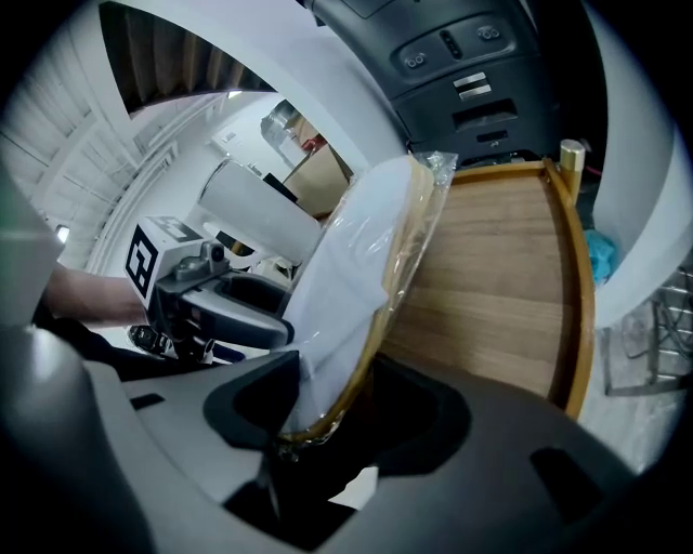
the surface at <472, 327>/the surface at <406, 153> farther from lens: surface at <406, 153>
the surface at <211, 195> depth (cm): 24
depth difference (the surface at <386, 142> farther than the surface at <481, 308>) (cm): 51
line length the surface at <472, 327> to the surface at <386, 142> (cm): 83
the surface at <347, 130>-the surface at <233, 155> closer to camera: surface at <347, 130>
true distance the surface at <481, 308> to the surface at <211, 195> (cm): 41
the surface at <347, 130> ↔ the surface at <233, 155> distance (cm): 324
